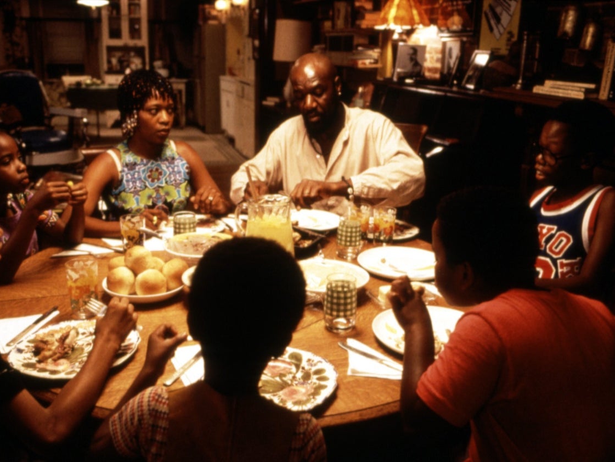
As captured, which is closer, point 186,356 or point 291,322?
point 291,322

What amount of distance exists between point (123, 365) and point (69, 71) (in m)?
12.4

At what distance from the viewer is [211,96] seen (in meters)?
10.8

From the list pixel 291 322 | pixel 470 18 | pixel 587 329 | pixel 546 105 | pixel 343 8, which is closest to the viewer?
pixel 291 322

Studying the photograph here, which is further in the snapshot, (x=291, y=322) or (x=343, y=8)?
(x=343, y=8)

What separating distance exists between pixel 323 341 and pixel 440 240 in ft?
1.41

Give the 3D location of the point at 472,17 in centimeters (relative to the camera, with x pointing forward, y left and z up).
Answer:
(413, -126, 163)

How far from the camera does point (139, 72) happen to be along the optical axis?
8.34ft

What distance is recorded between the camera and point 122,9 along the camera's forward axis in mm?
10905

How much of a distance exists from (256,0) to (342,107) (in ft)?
18.0

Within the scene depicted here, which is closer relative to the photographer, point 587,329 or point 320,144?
point 587,329

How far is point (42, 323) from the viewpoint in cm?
143

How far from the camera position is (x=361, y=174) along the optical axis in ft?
8.38

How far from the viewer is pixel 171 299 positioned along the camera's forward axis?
1603 millimetres

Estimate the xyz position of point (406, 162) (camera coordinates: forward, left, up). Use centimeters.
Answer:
(267, -49, 34)

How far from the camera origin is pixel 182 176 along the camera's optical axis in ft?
8.72

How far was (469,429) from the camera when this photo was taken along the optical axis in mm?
1622

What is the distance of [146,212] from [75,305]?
0.77m

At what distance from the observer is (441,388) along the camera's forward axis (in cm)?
102

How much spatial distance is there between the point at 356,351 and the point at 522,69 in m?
2.84

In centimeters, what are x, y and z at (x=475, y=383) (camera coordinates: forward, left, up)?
(100, -31, -28)

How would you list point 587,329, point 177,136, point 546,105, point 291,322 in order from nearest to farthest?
point 291,322, point 587,329, point 546,105, point 177,136

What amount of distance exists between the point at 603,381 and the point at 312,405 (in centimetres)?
56
